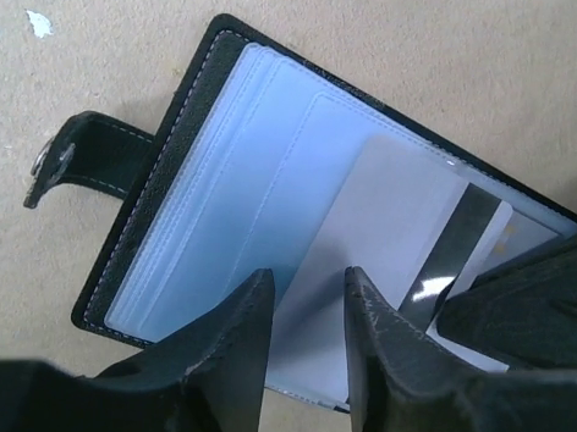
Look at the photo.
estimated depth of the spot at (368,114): 14.4 cm
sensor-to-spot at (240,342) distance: 9.1 cm
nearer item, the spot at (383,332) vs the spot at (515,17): the spot at (383,332)
